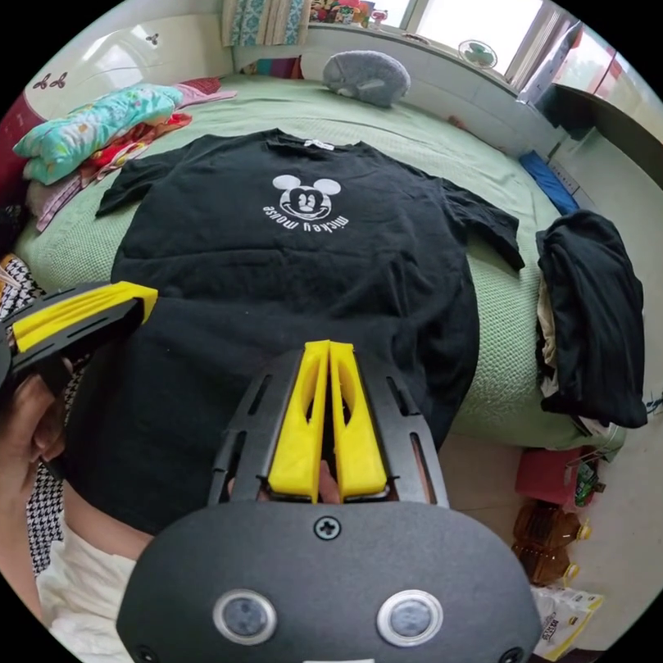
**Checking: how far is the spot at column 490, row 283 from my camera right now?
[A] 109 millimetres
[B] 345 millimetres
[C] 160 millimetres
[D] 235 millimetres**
[B] 345 millimetres

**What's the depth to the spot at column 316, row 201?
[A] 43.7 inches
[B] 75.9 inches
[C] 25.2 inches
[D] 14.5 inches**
[D] 14.5 inches

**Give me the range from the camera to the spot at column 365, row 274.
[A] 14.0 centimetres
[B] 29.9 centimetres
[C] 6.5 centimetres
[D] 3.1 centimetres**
[B] 29.9 centimetres

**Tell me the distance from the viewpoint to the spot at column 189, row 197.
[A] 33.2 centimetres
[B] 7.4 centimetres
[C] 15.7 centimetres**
[A] 33.2 centimetres

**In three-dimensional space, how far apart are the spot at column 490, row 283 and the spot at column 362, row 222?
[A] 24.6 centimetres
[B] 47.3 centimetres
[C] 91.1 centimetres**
[A] 24.6 centimetres

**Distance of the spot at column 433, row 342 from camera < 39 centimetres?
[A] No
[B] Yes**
[B] Yes

